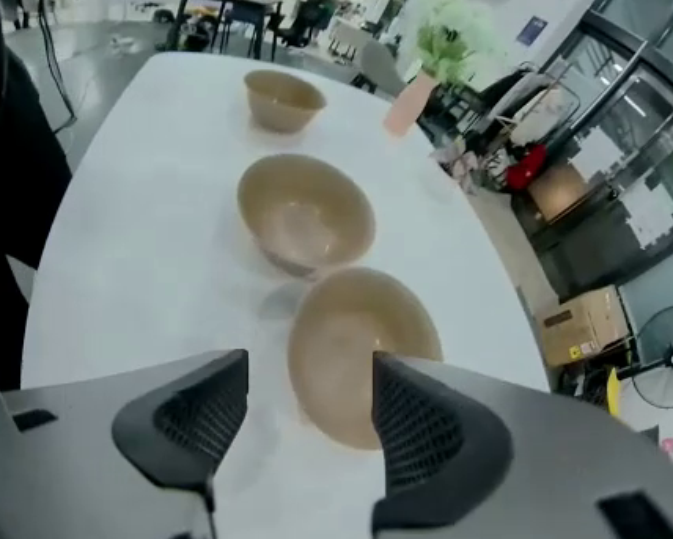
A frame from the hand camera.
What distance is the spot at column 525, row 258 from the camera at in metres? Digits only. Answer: 2.419
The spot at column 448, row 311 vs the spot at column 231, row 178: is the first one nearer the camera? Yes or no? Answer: no
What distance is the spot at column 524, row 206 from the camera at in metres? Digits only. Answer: 2.730
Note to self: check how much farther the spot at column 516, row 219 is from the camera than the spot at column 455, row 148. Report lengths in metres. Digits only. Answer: 2.468
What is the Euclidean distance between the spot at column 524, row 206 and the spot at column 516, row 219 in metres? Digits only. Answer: 0.202
